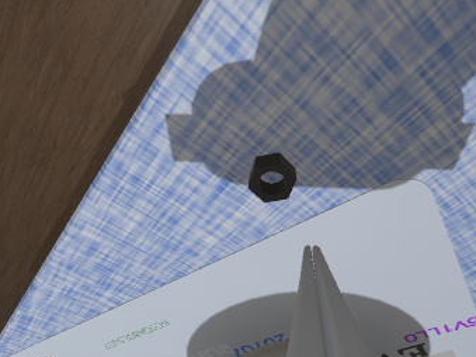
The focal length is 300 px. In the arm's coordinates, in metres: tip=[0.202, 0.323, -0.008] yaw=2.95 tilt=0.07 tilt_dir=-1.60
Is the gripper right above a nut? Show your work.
Nut: at (271, 189)
Where the gripper would land: (300, 179)
Error right in the image ≈ -0.014 m
Error up in the image ≈ -0.003 m
Image right, in the arm's axes = (cos(yaw), sin(yaw)) = (cos(2.95), sin(2.95)) = (-0.982, 0.190)
Image up, in the arm's axes = (-sin(yaw), cos(yaw)) = (-0.190, -0.982)
Move = error right * image right + error up * image up = -0.014 * (-0.982, 0.190) + (-0.003) * (-0.190, -0.982) = (0.014, 0.000) m
Goal = tip + move = (0.202, 0.323) + (0.014, 0.000) = (0.216, 0.323) m
Length of the move = sqrt(0.014^2 + 0.000^2) = 0.014 m
Lined up (within 0.02 m)? 0.014 < 0.02, so yes
